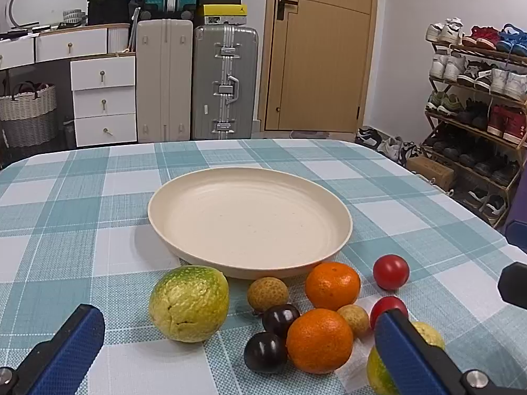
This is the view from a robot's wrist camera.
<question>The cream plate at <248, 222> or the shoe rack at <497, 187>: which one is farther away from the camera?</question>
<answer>Probably the shoe rack.</answer>
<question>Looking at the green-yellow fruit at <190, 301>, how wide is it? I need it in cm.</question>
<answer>I'd estimate 4.8 cm.</answer>
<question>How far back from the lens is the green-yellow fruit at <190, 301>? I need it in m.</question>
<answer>It's 0.181 m away.</answer>
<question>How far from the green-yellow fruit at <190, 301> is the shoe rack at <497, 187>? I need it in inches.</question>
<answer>approx 67.3 in</answer>
